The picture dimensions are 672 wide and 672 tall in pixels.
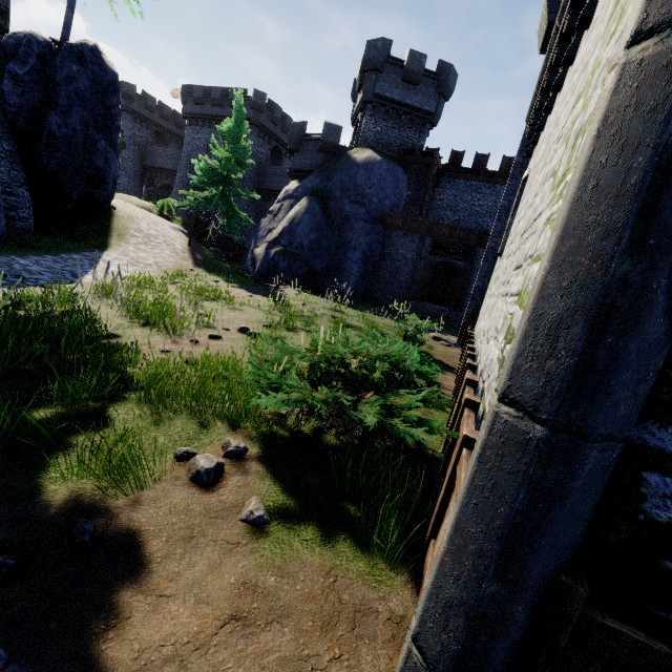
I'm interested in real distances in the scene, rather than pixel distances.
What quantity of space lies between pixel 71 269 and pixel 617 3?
13.7 metres

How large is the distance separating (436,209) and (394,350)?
25.8 m

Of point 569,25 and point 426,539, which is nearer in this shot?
point 426,539

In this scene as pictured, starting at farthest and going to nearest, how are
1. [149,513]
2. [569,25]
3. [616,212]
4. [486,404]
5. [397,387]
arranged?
[569,25]
[397,387]
[486,404]
[149,513]
[616,212]

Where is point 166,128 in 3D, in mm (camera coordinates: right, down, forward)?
(-24304, -29721, 48156)

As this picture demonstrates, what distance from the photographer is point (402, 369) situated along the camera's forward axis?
461cm

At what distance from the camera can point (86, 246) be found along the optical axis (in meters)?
15.3

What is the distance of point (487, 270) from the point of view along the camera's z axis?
41.8 ft

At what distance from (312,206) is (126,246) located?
10.9 m

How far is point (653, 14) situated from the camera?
3.64 ft

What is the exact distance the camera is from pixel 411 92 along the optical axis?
24312mm

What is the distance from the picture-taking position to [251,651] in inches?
74.1

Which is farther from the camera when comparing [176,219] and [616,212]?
[176,219]

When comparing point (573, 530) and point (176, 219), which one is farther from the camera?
point (176, 219)

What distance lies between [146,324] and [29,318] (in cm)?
211

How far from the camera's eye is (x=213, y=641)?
189 centimetres

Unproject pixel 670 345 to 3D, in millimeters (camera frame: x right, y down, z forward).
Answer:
(1217, 36, 1223)

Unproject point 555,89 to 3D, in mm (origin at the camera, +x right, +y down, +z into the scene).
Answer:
(5092, -5699, 7777)

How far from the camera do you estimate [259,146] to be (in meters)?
38.6

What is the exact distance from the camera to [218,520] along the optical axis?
2.70 metres

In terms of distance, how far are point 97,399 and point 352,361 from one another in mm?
5248

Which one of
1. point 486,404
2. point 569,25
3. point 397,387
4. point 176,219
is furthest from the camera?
point 176,219

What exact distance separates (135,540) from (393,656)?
185 cm
